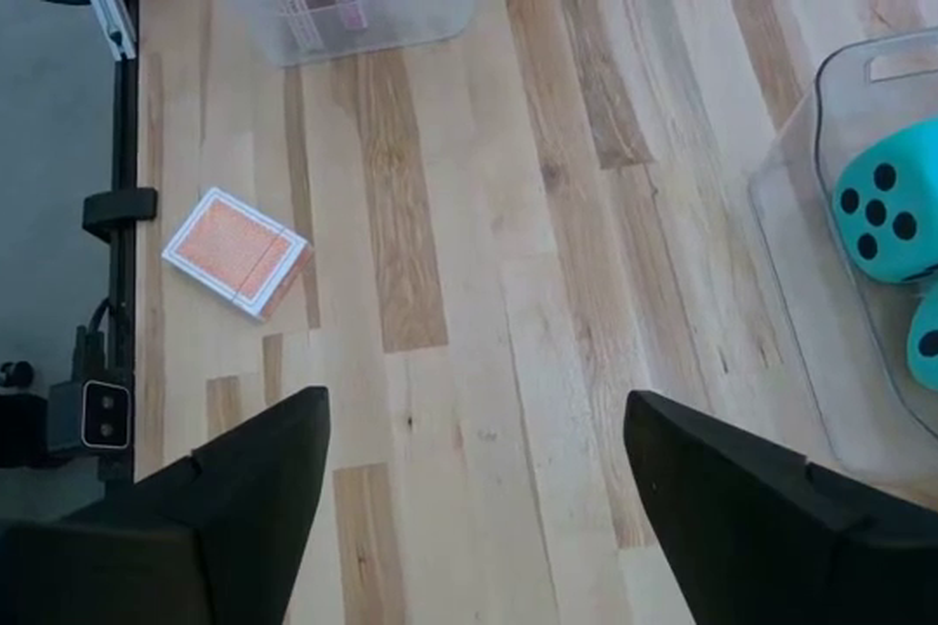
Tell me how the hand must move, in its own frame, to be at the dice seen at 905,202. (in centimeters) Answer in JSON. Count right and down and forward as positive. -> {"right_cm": 26.9, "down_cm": -0.4, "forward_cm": 23.5}
